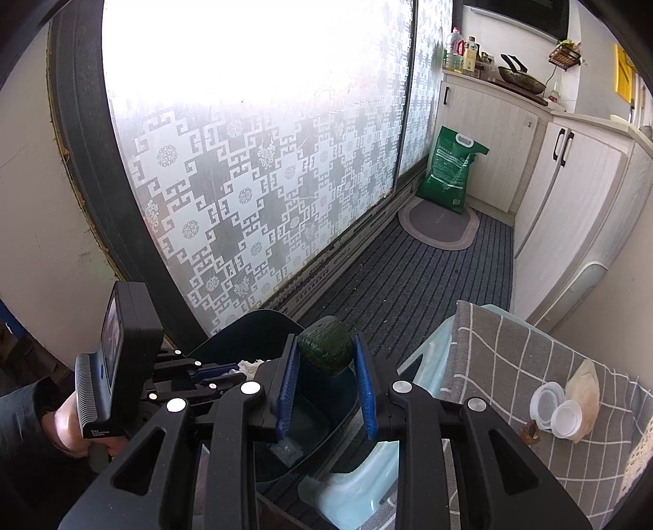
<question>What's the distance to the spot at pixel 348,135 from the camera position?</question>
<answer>I'd say 53.9 cm.</answer>
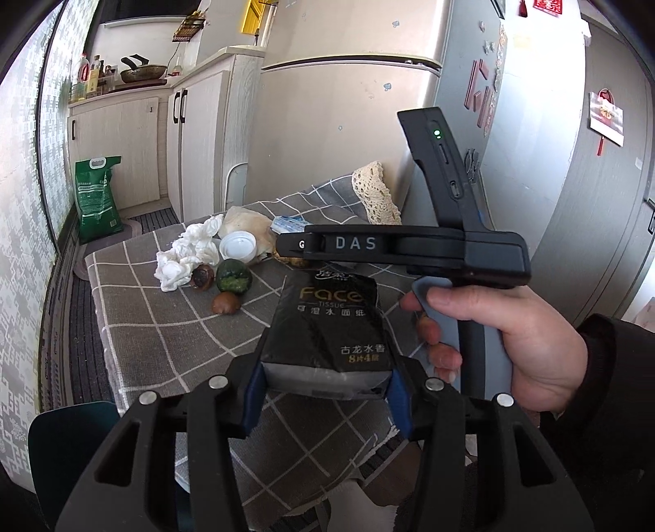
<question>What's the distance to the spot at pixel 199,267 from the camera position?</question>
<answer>I'd say 17.5 cm.</answer>
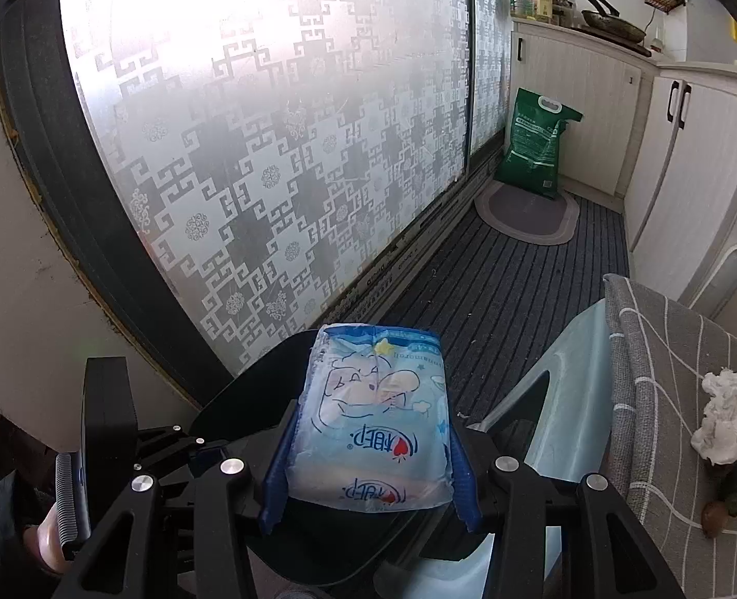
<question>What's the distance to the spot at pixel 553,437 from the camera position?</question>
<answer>I'd say 14.4 cm.</answer>
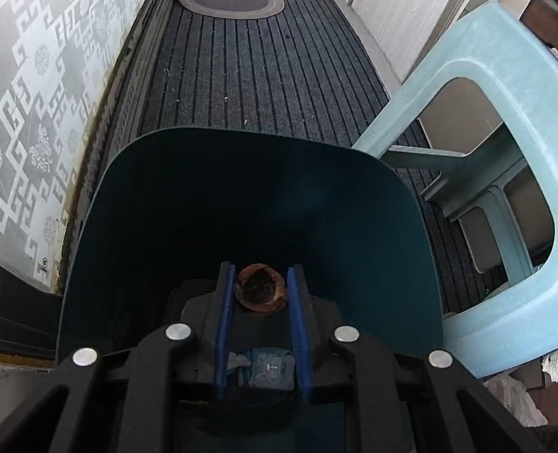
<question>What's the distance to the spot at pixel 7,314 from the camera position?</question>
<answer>I'd say 14.2 cm.</answer>
